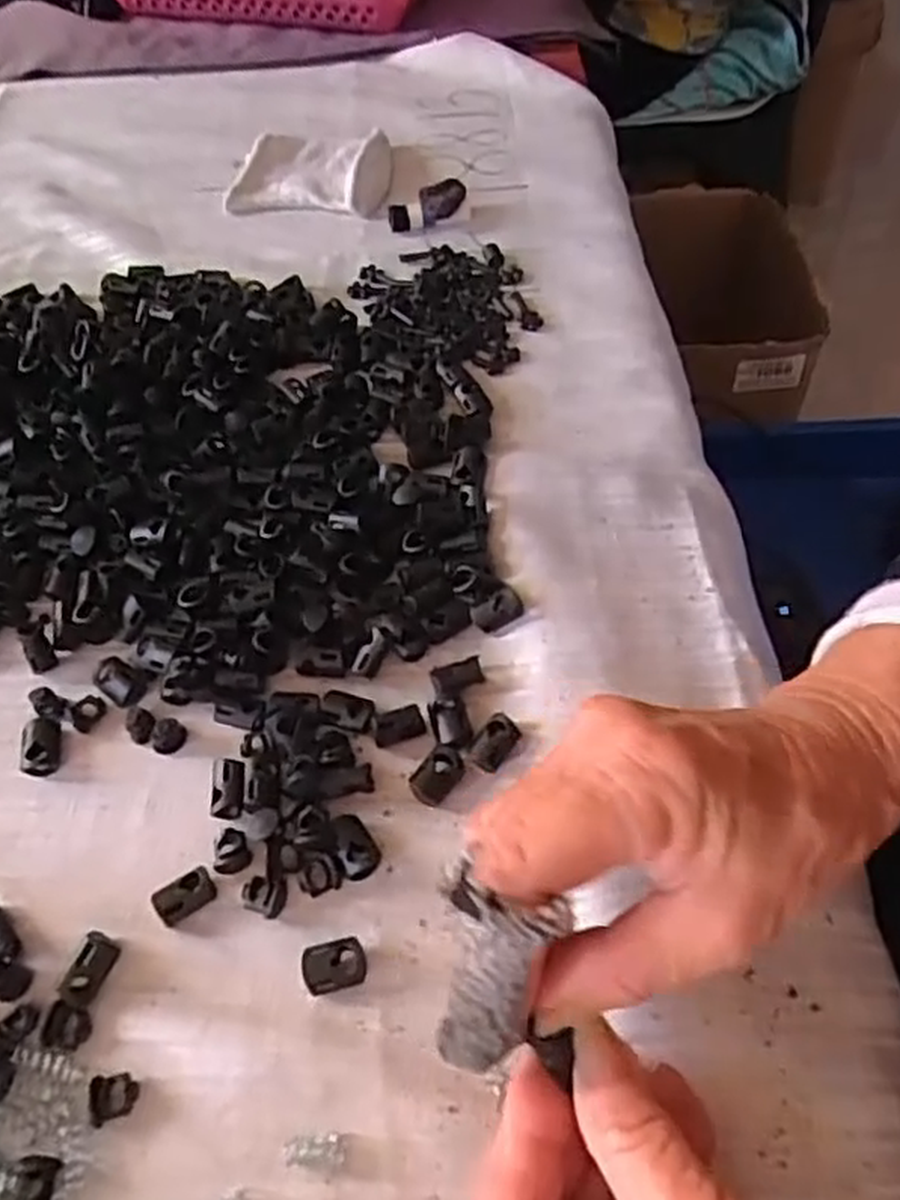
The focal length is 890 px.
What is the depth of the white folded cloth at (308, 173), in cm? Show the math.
Edge pixels: (236, 175), (392, 175)
Actual span ≈ 9.6 cm
Apparent span = 392 - 236 = 156 px
Depth = focal length × actual span / apparent span = 890 × 9.6 / 156 = 54.8 cm
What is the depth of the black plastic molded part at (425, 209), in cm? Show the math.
Edge pixels: (390, 227), (466, 187)
Actual span ≈ 5.0 cm
Apparent span = √((466 - 390)² + (227 - 187)²) = 86 px
Depth = focal length × actual span / apparent span = 890 × 5.0 / 86 = 51.7 cm
